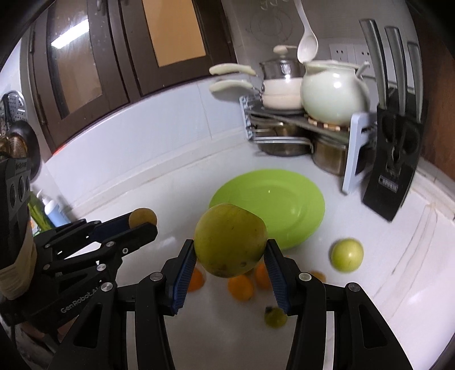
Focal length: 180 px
between the large yellow-green fruit and the green plate which is further from camera
A: the green plate
B: the large yellow-green fruit

A: the green plate

Straight-line distance, the green plate at pixel (288, 201) to the black knife block at pixel (381, 183)?
A: 33.3 cm
B: 19.0 cm

B: 19.0 cm

I'm about to grab the large yellow-green fruit. How wide is it?
A: 0.5 cm
B: 2.1 cm
C: 4.4 cm
D: 1.0 cm

C: 4.4 cm

